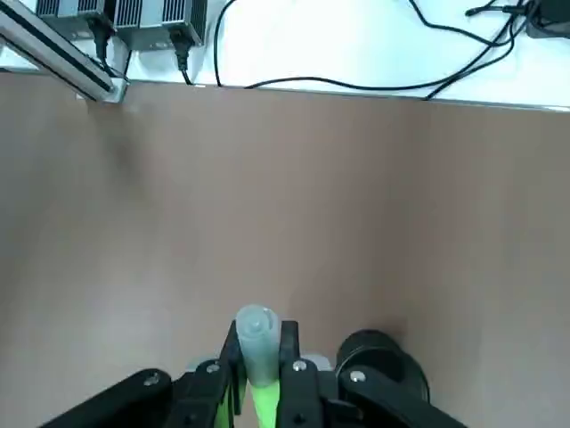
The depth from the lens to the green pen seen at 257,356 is 12.6cm.
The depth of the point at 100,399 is 9.6cm.
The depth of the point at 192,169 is 49.1cm.
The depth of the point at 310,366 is 10.9cm.
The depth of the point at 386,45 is 47.8cm.
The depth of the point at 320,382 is 10.2cm.
